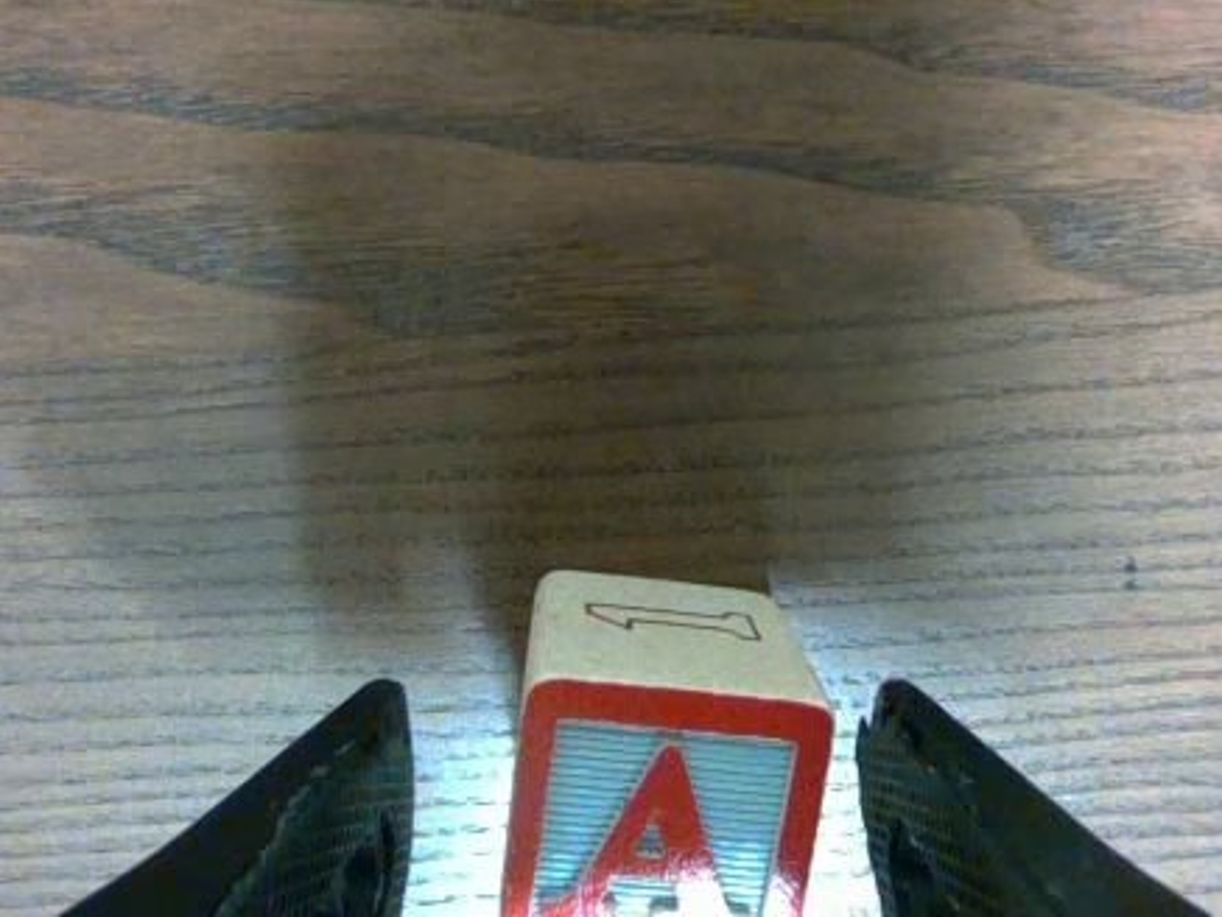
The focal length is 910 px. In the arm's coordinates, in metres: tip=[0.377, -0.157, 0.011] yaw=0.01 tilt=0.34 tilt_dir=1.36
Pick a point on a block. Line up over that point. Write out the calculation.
Block: at (675, 725)
Going straight down, the gripper lands at: (621, 735)
Error right in the picture ≈ 0.004 m
Error up in the picture ≈ 0.006 m
Picture right, in the arm's axes = (cos(yaw), sin(yaw)) = (cos(0.01), sin(0.01)) = (1.000, 0.010)
Picture up, in the arm's axes = (-sin(yaw), cos(yaw)) = (-0.010, 1.000)
Move = error right × picture right + error up × picture up = 0.004 × (1.000, 0.010) + 0.006 × (-0.010, 1.000) = (0.004, 0.006) m
New position = tip + move = (0.377, -0.157) + (0.004, 0.006) = (0.381, -0.151) m
Length of the move = √(0.004² + 0.006²) = 0.007 m
Lined up to begin with (within 0.02 m)? 0.007 < 0.02, so yes
